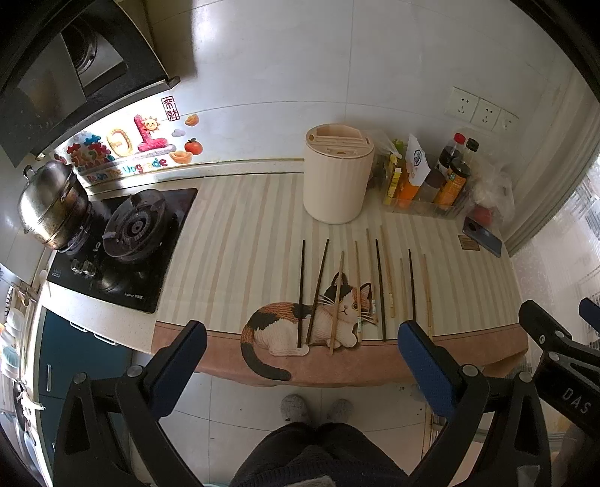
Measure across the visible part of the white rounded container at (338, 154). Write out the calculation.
Real size ≈ 13.0 cm
Opposite edges: (304, 172), (369, 175)
Apparent size = √((369 − 304)² + (175 − 172)²) = 65 px
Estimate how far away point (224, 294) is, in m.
0.45
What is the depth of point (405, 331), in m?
0.10
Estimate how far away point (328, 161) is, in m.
0.38
